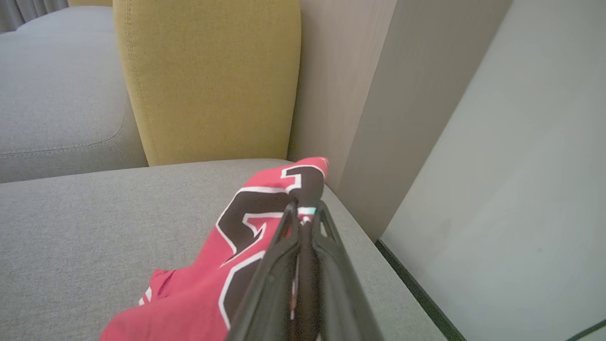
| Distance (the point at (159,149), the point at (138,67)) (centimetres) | 14.6 |
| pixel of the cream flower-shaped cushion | no cream flower-shaped cushion in this image |
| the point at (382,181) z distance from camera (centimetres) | 44.9 |
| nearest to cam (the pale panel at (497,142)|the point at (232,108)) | pale panel at (497,142) |
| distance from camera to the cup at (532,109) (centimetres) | can't see any cup |
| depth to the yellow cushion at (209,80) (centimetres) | 37.8 |
